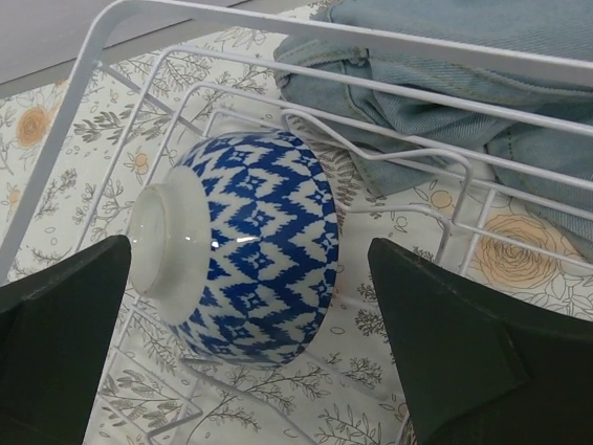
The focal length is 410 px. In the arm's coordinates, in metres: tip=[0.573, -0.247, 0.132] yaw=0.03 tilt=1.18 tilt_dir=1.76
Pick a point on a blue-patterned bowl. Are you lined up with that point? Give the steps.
Blue-patterned bowl: at (234, 238)
Going straight down, the gripper lands at: (249, 247)
Error right in the image ≈ -0.006 m
Error up in the image ≈ 0.003 m
Image right, in the arm's axes = (cos(yaw), sin(yaw)) = (cos(0.03), sin(0.03)) = (1.000, 0.030)
Image up, in the arm's axes = (-sin(yaw), cos(yaw)) = (-0.030, 1.000)
Move = error right × image right + error up × image up = -0.006 × (1.000, 0.030) + 0.003 × (-0.030, 1.000) = (-0.006, 0.003) m
New position = tip + move = (0.573, -0.247) + (-0.006, 0.003) = (0.567, -0.244) m
Length of the move = √((-0.006)² + 0.003²) = 0.007 m
Lined up (within 0.02 m)? 0.007 < 0.02, so yes
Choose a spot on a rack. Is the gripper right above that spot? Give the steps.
Rack: at (388, 42)
Going straight down, the gripper lands at: (249, 247)
Error right in the image ≈ 0.054 m
Error up in the image ≈ 0.065 m
Image right, in the arm's axes = (cos(yaw), sin(yaw)) = (cos(0.03), sin(0.03)) = (1.000, 0.030)
Image up, in the arm's axes = (-sin(yaw), cos(yaw)) = (-0.030, 1.000)
Move = error right × image right + error up × image up = 0.054 × (1.000, 0.030) + 0.065 × (-0.030, 1.000) = (0.052, 0.067) m
New position = tip + move = (0.573, -0.247) + (0.052, 0.067) = (0.625, -0.180) m
Length of the move = √(0.052² + 0.067²) = 0.085 m
Lined up (within 0.02 m)? 0.085 ≥ 0.02, so no
